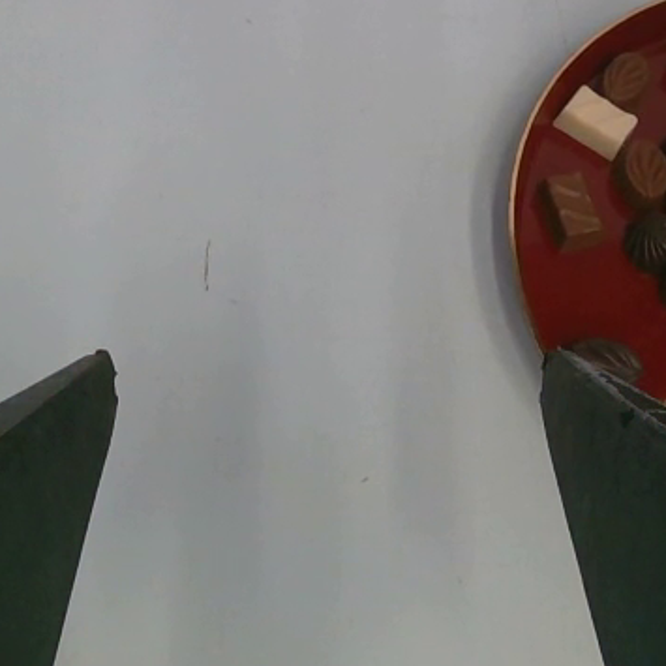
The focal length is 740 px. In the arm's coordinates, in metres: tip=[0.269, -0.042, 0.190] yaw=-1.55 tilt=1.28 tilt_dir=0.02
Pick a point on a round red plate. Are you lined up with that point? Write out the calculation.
Round red plate: at (584, 295)
Going straight down, the gripper lands at: (333, 486)
Gap right in the picture ≈ 0.118 m
Gap up in the picture ≈ 0.085 m
Picture right, in the arm's axes = (cos(yaw), sin(yaw)) = (cos(-1.55), sin(-1.55)) = (0.021, -1.000)
Picture up, in the arm's axes = (-sin(yaw), cos(yaw)) = (1.000, 0.021)
Move = gap right × picture right + gap up × picture up = 0.118 × (0.021, -1.000) + 0.085 × (1.000, 0.021) = (0.087, -0.116) m
Goal = tip + move = (0.269, -0.042) + (0.087, -0.116) = (0.356, -0.158) m
Distance to move = √(0.087² + (-0.116)²) = 0.145 m
Lined up (within 0.02 m)? 0.145 ≥ 0.02, so no
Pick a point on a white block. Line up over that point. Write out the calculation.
White block: at (601, 126)
Going straight down, the gripper lands at: (333, 486)
Gap right in the picture ≈ 0.134 m
Gap up in the picture ≈ 0.169 m
Picture right, in the arm's axes = (cos(yaw), sin(yaw)) = (cos(-1.55), sin(-1.55)) = (0.021, -1.000)
Picture up, in the arm's axes = (-sin(yaw), cos(yaw)) = (1.000, 0.021)
Move = gap right × picture right + gap up × picture up = 0.134 × (0.021, -1.000) + 0.169 × (1.000, 0.021) = (0.172, -0.130) m
Goal = tip + move = (0.269, -0.042) + (0.172, -0.130) = (0.441, -0.172) m
Distance to move = √(0.172² + (-0.130)²) = 0.216 m
Lined up before moving (within 0.02 m)? 0.216 ≥ 0.02, so no
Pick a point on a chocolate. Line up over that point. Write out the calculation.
Chocolate: at (655, 239)
Going straight down, the gripper lands at: (333, 486)
Gap right in the picture ≈ 0.151 m
Gap up in the picture ≈ 0.108 m
Picture right, in the arm's axes = (cos(yaw), sin(yaw)) = (cos(-1.55), sin(-1.55)) = (0.021, -1.000)
Picture up, in the arm's axes = (-sin(yaw), cos(yaw)) = (1.000, 0.021)
Move = gap right × picture right + gap up × picture up = 0.151 × (0.021, -1.000) + 0.108 × (1.000, 0.021) = (0.111, -0.149) m
Goal = tip + move = (0.269, -0.042) + (0.111, -0.149) = (0.380, -0.191) m
Distance to move = √(0.111² + (-0.149)²) = 0.186 m
Lined up before moving (within 0.02 m)? 0.186 ≥ 0.02, so no
